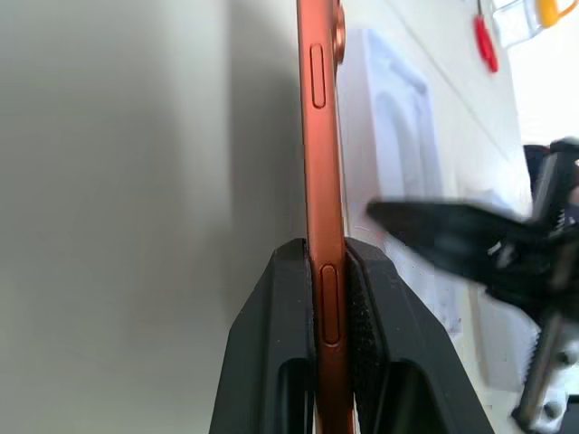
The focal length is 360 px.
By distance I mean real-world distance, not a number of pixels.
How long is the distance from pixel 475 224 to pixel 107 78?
143 mm

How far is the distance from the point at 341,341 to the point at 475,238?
0.320ft

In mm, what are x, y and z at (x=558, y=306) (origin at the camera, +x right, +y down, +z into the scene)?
(101, 33, 133)

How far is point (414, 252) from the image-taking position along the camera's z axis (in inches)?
5.86

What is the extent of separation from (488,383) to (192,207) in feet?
1.075

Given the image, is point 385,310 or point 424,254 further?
point 424,254

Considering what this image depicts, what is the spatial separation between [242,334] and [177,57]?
10.4cm

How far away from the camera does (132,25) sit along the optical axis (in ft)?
0.373

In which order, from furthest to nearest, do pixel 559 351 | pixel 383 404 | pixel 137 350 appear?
1. pixel 559 351
2. pixel 137 350
3. pixel 383 404

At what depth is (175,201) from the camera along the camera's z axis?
113mm

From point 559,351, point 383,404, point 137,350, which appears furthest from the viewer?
point 559,351

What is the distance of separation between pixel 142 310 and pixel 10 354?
30 millimetres

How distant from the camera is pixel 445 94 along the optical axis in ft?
1.205

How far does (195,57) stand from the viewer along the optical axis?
131 millimetres

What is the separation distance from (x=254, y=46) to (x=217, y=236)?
89 millimetres

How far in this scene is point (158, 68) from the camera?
0.388 feet

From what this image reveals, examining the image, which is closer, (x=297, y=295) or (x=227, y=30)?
(x=297, y=295)

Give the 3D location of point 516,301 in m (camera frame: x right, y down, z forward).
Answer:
(0.093, 0.034, 0.146)

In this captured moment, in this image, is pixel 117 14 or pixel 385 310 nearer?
pixel 385 310

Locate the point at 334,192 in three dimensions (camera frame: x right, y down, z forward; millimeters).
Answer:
(10, -6, 85)

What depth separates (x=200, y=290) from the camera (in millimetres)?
114

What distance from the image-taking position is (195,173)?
0.121 metres

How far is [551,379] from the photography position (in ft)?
0.426
